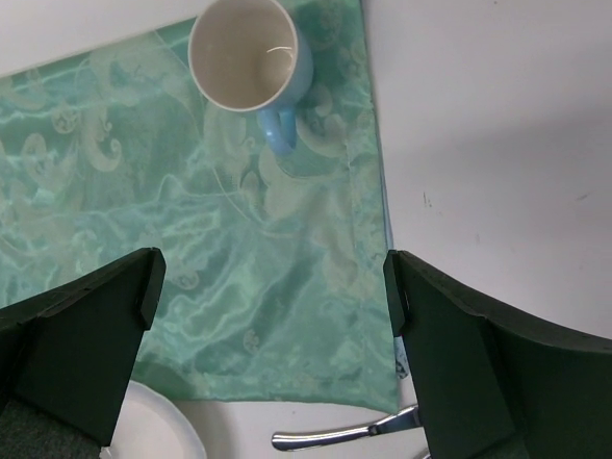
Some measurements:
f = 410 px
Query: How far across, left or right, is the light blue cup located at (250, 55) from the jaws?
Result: left 3.0 centimeters
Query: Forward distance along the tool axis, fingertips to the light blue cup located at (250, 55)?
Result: 25.2 centimeters
